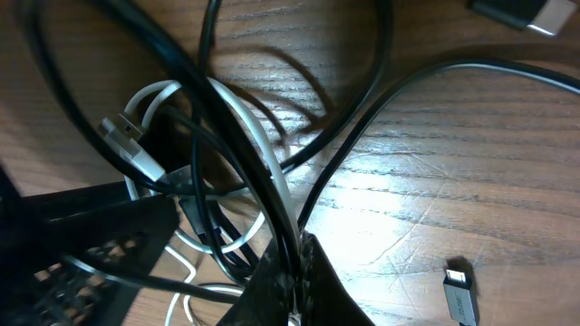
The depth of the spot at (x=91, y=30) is 11.2 cm.
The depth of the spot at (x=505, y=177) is 10.1 cm.
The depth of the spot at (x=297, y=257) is 8.8 cm.
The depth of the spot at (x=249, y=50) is 10.1 cm.
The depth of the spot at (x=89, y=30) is 11.3 cm.
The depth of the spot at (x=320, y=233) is 13.5 cm.
